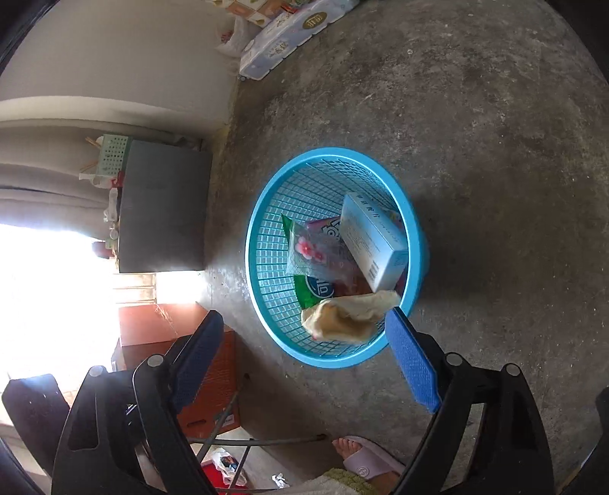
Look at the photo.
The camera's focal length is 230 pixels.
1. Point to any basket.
(262, 213)
